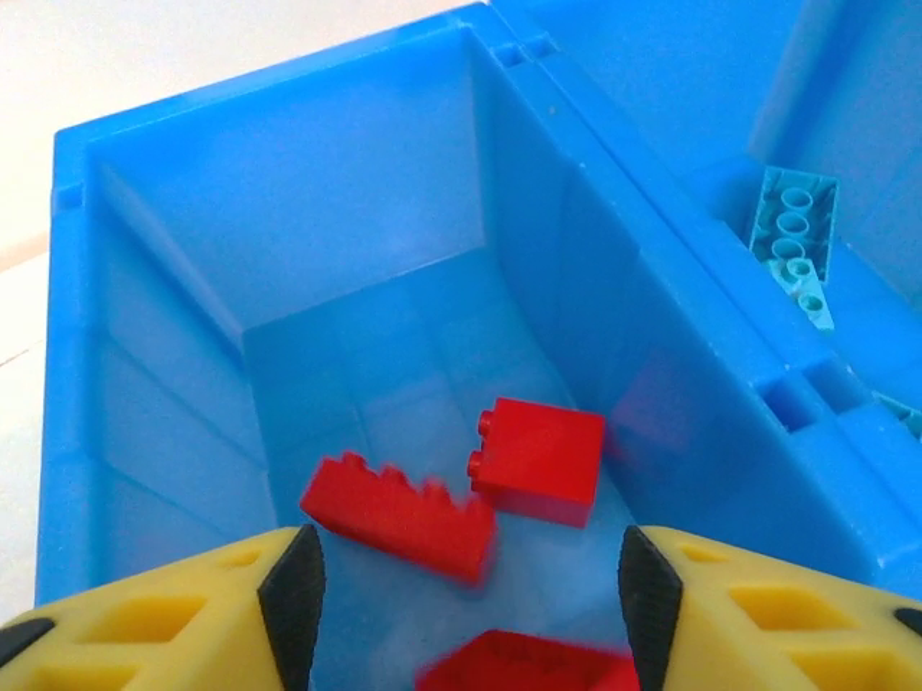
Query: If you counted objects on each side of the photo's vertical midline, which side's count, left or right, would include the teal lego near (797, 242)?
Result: right
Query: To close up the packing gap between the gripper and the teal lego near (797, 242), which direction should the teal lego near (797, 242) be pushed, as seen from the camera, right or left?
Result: left
